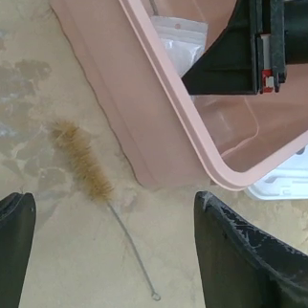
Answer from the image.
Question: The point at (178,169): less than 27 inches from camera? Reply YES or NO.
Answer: YES.

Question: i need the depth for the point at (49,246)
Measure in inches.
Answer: 14.9 inches.

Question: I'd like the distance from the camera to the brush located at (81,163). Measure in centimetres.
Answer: 41.5 centimetres.

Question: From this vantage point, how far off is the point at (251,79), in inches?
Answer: 14.5 inches.

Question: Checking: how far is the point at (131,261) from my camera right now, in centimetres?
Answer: 42.0 centimetres.

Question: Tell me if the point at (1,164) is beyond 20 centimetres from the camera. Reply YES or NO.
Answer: YES.

